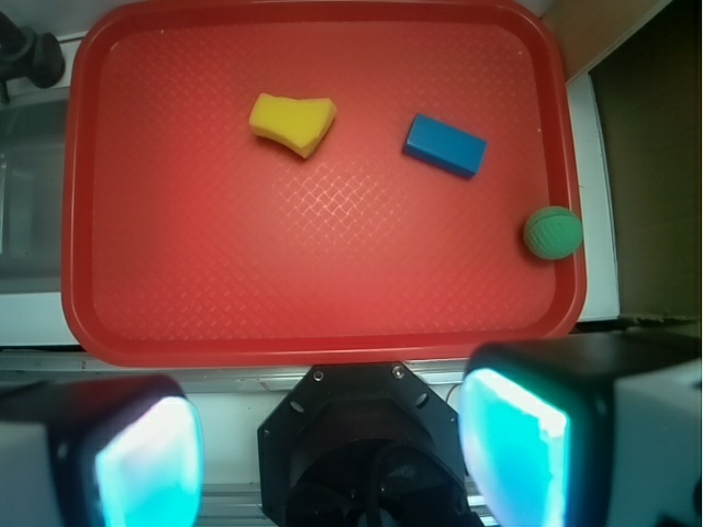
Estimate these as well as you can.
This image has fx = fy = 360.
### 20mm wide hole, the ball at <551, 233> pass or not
Nope

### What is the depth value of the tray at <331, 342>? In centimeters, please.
28.1

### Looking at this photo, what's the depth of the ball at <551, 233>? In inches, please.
10.3

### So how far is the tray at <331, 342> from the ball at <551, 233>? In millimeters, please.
184

